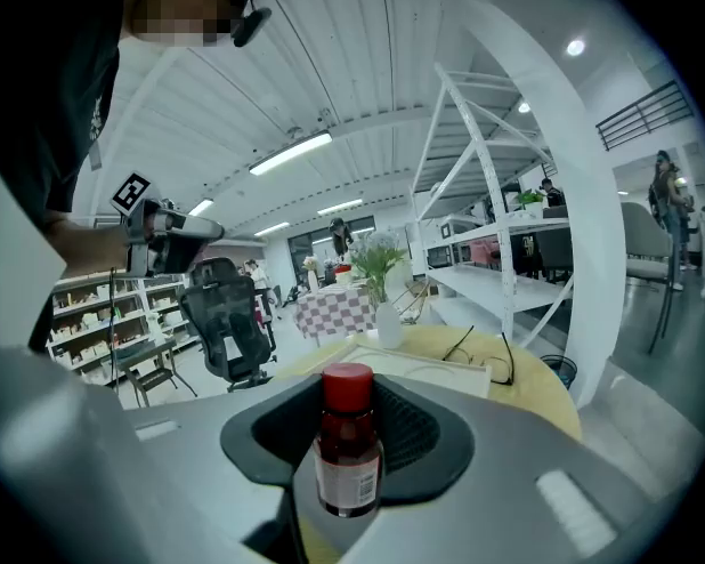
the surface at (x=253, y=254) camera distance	5.23 m.
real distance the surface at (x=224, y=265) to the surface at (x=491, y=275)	2.19 m.
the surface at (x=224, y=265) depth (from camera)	0.95 m.
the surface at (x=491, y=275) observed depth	1.40 m.
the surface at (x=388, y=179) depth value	3.64 m.
